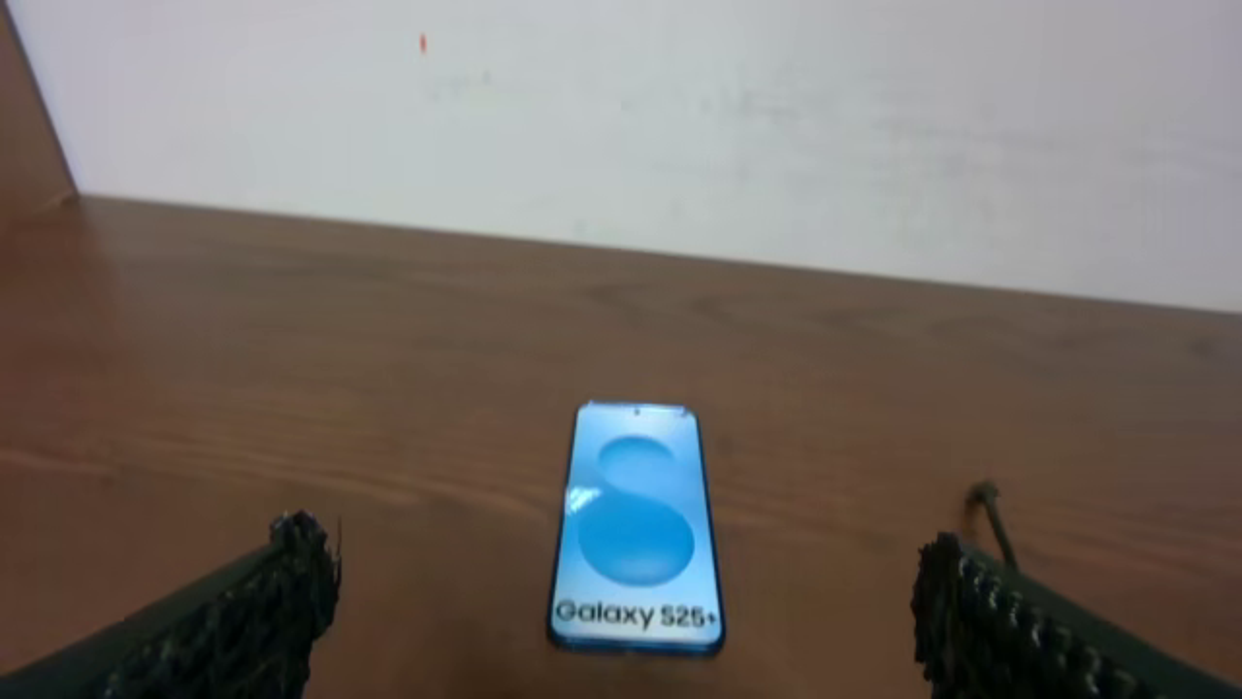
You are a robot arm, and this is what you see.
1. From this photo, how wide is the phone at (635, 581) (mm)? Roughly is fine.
72
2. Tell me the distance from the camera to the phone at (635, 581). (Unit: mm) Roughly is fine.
280
